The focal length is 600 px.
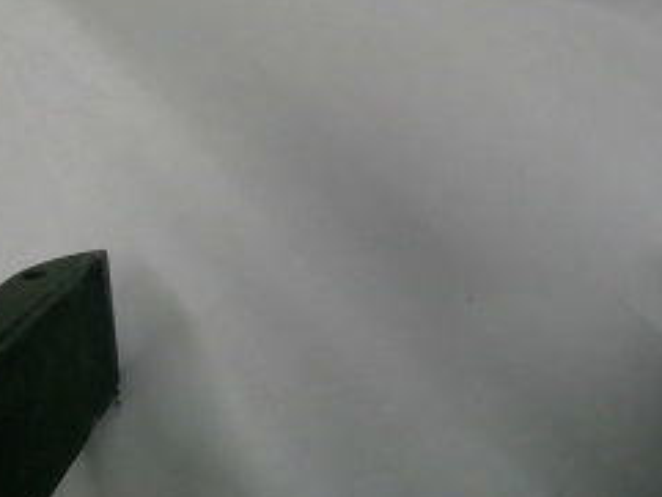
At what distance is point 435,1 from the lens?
0.129m

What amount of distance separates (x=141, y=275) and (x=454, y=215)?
0.185ft

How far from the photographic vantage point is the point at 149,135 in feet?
0.381

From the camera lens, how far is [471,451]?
9.2 cm

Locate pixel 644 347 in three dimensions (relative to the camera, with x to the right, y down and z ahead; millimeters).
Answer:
(51, 16, 97)

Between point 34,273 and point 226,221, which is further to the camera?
point 226,221

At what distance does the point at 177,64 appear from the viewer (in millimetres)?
123

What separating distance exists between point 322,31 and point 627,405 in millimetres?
92

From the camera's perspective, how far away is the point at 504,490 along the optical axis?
89mm

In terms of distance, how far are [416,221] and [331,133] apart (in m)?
0.025

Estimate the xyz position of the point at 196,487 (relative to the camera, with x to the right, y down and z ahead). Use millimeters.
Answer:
(-20, 36, 91)

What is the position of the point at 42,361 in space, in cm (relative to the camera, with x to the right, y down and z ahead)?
(-3.2, 1.2, 6.6)

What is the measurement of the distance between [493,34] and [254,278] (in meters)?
0.073

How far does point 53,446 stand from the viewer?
0.069 meters

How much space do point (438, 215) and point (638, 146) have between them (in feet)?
0.139

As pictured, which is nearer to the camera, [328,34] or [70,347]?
[70,347]

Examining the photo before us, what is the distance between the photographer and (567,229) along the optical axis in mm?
106

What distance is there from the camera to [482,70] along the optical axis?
0.121 metres

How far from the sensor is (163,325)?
0.331ft

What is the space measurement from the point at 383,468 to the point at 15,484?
5.0cm

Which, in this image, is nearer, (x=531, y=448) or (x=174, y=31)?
(x=531, y=448)
